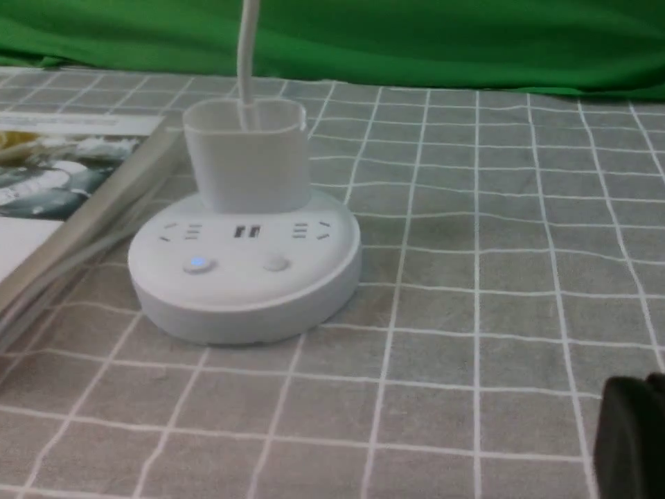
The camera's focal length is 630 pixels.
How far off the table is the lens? 0.245m
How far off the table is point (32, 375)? 0.000m
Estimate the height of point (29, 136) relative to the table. 0.035m
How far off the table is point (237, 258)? 0.030m
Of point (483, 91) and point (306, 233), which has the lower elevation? point (483, 91)
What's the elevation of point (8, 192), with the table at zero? 0.034m
